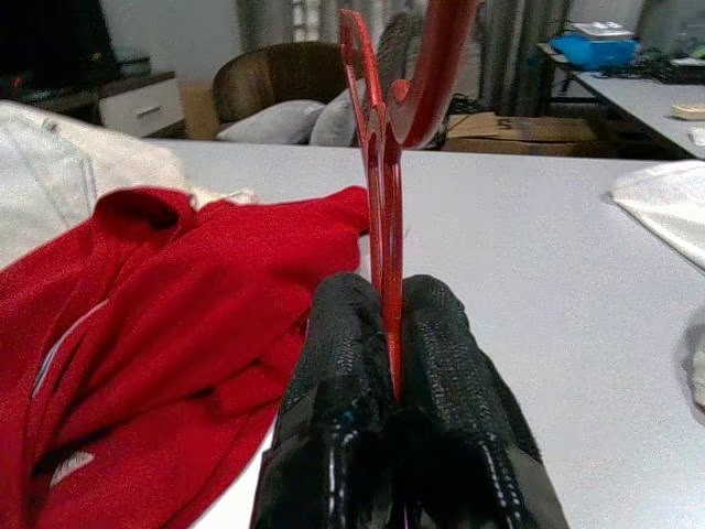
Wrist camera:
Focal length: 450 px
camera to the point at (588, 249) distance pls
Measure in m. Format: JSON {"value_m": 0.413}
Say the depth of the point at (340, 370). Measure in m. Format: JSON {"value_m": 0.061}
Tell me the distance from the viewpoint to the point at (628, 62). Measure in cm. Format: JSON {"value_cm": 114.1}
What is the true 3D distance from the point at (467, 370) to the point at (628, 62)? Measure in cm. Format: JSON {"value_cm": 139.0}
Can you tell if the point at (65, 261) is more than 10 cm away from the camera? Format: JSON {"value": true}
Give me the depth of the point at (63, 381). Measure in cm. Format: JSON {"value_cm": 22.6}
